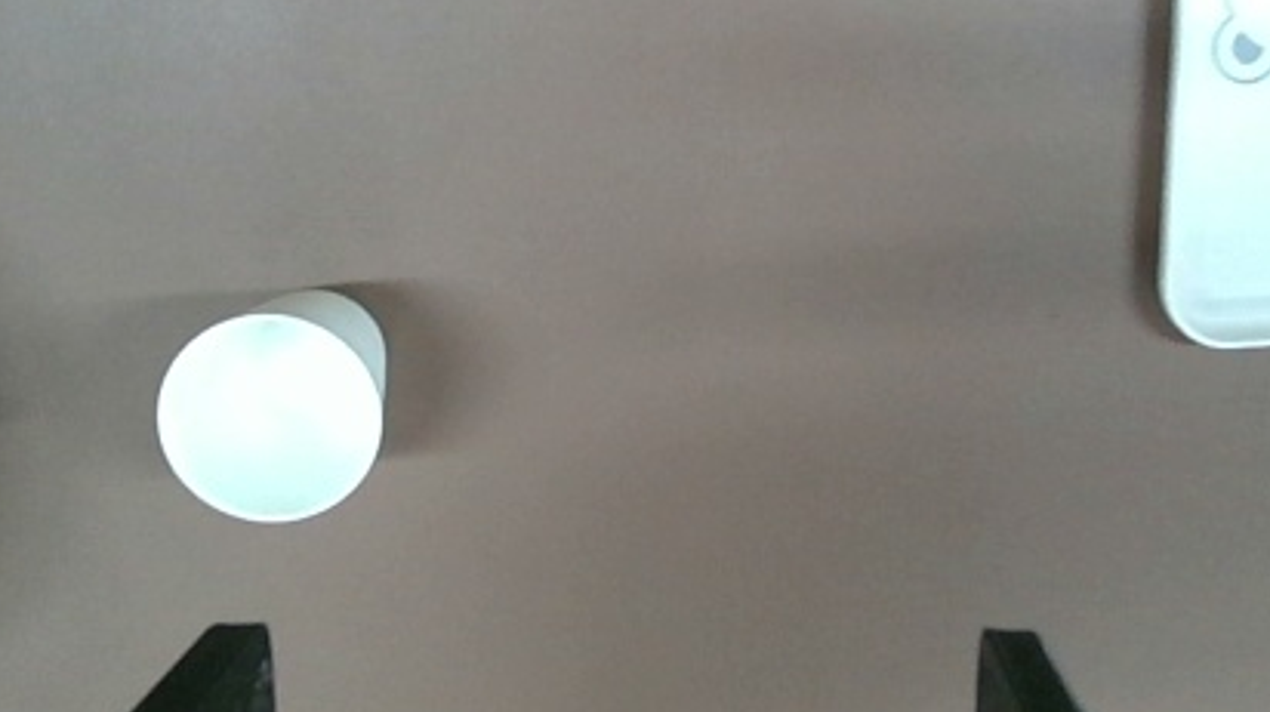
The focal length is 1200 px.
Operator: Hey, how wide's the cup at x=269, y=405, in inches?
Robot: 3.1 inches, roughly.
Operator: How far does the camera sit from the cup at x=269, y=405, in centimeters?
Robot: 41.8 centimeters or so.
